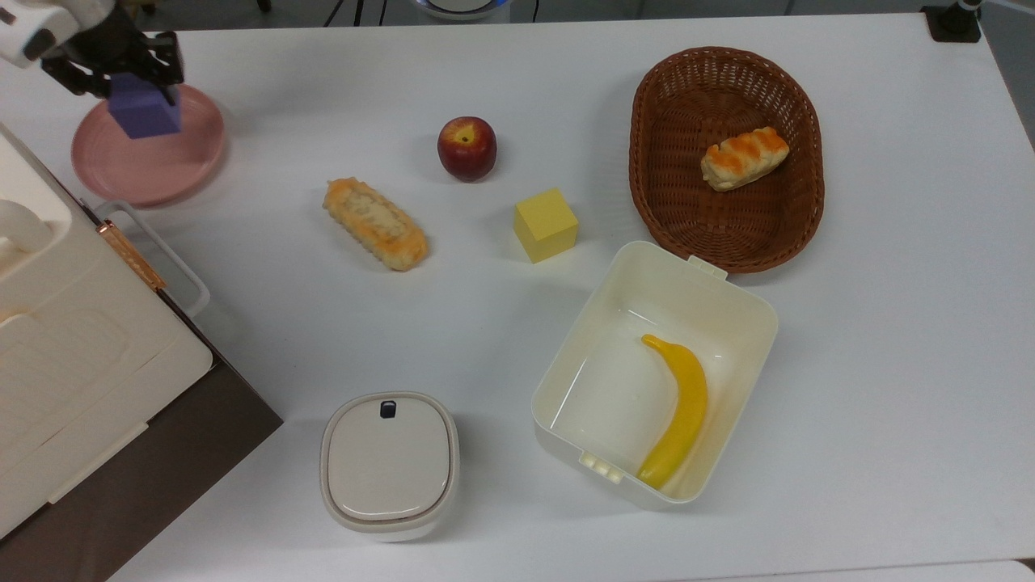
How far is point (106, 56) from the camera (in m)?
0.73
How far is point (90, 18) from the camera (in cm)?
68.0
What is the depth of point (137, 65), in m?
0.79
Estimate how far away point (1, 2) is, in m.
0.65
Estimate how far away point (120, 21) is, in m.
0.72
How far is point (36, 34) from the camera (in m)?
0.65
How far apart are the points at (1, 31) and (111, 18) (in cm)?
9.7
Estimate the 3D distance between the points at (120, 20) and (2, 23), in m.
0.10
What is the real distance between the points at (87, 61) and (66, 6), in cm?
8.7
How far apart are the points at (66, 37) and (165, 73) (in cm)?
12.9
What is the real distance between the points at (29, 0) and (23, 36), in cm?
3.3
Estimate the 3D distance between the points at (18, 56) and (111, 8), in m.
0.10
